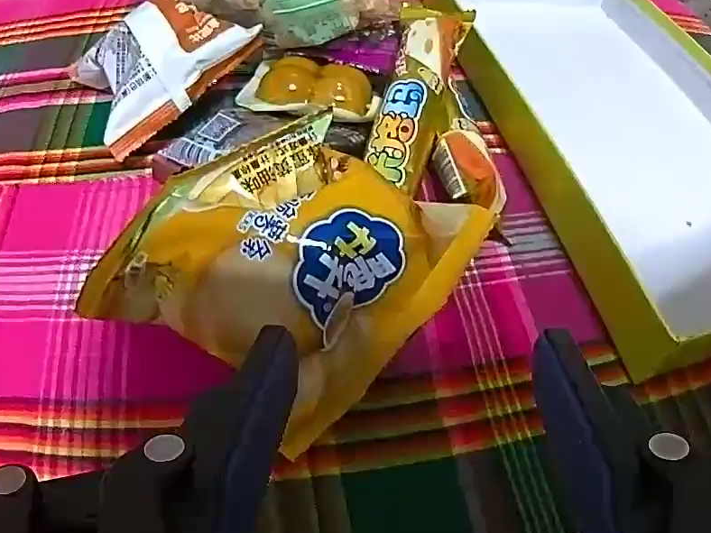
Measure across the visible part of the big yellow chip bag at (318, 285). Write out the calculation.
Physical size ≈ 8.9 cm
Edge pixels: (167, 182), (402, 343)
Size in pixels = √((402 - 167)² + (343 - 182)²) = 285 px
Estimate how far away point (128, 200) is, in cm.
21.5
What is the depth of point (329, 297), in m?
0.150
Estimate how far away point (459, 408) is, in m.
0.175
